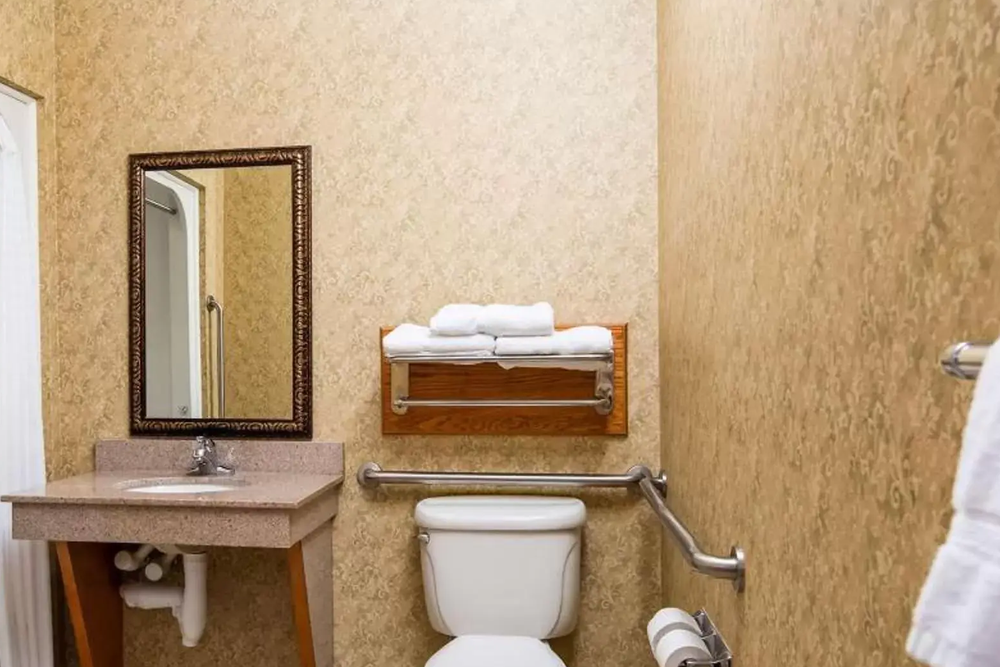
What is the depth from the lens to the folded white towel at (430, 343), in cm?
225.6
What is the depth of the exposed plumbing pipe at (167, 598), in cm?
249.6
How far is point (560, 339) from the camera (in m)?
2.211
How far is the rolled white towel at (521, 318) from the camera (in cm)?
219.7
